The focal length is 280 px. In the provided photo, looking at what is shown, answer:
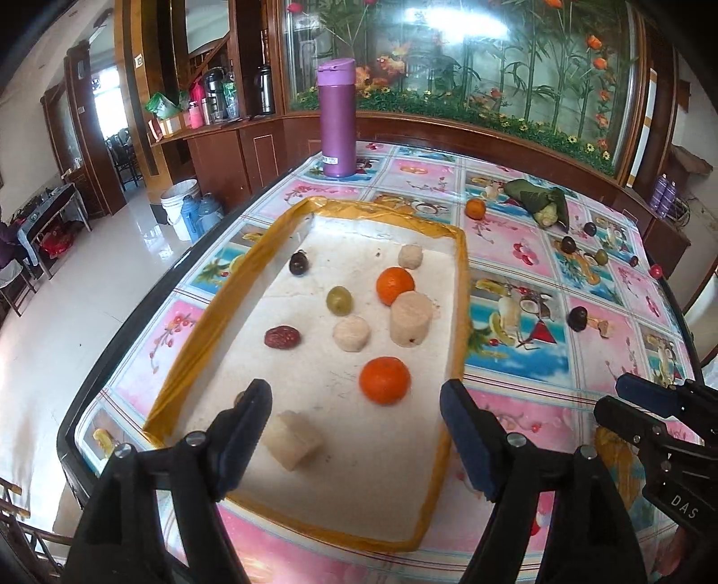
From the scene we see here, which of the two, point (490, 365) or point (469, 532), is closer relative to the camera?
point (469, 532)

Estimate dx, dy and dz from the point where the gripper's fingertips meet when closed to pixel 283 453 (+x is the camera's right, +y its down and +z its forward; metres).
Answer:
(-0.043, 0.051, 0.015)

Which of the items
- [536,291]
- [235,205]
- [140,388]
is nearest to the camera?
[140,388]

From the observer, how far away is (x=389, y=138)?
1.09 meters

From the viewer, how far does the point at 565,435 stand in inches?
6.29

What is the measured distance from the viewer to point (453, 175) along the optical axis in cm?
45.3

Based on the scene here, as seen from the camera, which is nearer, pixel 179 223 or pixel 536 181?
pixel 536 181

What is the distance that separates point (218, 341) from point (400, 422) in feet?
0.50

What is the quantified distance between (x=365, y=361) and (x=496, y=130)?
4.175ft

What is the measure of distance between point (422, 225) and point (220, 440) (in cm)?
27.7

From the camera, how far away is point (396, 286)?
0.23 meters

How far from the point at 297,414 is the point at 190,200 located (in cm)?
168.6

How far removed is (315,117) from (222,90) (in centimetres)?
69.9

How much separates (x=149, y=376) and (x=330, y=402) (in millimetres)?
174

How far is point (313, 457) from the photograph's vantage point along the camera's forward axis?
16.5cm

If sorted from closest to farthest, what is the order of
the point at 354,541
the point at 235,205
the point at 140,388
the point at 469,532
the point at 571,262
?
1. the point at 354,541
2. the point at 469,532
3. the point at 140,388
4. the point at 571,262
5. the point at 235,205

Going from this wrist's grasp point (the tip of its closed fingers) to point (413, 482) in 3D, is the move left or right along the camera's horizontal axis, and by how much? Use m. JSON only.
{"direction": "right", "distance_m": 0.039}

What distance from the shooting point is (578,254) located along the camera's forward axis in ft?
1.04

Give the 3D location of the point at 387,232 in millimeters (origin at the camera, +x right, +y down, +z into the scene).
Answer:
(37, -88, 302)

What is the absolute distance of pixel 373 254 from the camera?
296 mm

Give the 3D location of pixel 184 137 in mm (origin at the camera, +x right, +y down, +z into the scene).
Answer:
(-988, -1000, 1141)

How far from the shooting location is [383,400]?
0.577ft

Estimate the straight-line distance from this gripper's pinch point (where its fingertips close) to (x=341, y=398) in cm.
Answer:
7.1

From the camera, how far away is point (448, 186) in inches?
17.02

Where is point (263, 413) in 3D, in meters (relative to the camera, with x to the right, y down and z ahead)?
(-0.035, 0.040, 0.095)

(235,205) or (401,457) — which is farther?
(235,205)

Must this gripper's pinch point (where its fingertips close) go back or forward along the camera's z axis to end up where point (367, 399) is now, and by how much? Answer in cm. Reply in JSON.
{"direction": "forward", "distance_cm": 6.3}
